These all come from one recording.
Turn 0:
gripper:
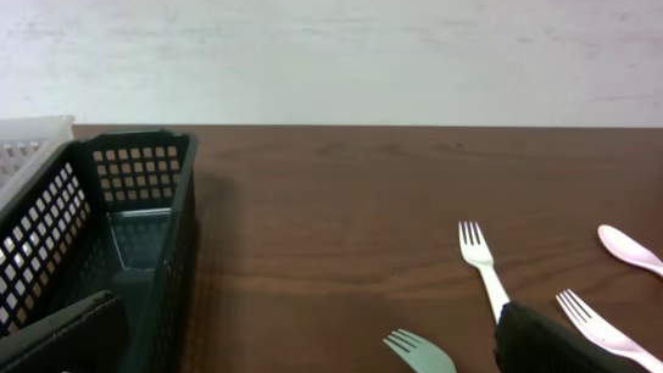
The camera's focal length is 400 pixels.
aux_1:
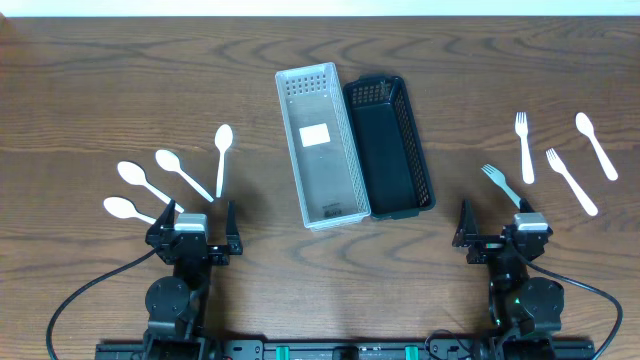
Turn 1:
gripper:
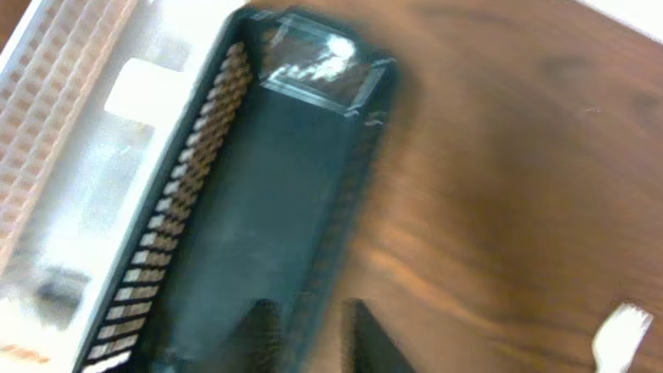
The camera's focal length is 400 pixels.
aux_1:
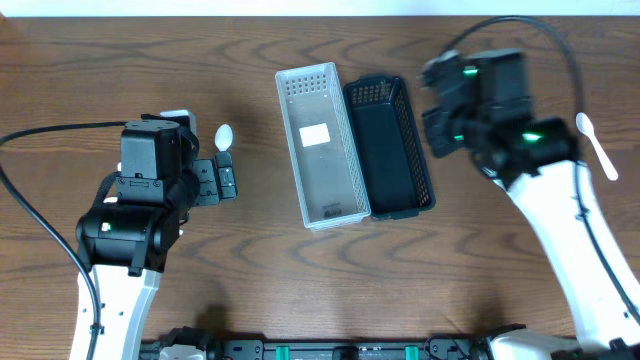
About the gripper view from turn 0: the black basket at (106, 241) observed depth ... 0.372 m
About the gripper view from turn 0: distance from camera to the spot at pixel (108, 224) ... 0.391 m
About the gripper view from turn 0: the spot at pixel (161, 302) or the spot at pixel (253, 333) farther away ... the spot at pixel (253, 333)
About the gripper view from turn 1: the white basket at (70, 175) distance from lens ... 0.324 m
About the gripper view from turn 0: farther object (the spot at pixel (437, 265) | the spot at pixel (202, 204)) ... the spot at pixel (202, 204)
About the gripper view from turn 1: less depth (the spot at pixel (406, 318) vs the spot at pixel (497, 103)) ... the spot at pixel (406, 318)
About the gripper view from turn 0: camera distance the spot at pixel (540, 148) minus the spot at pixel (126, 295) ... 0.244 m
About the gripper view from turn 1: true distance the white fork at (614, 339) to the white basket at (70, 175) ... 0.480 m
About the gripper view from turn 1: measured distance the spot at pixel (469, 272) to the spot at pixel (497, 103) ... 0.160 m
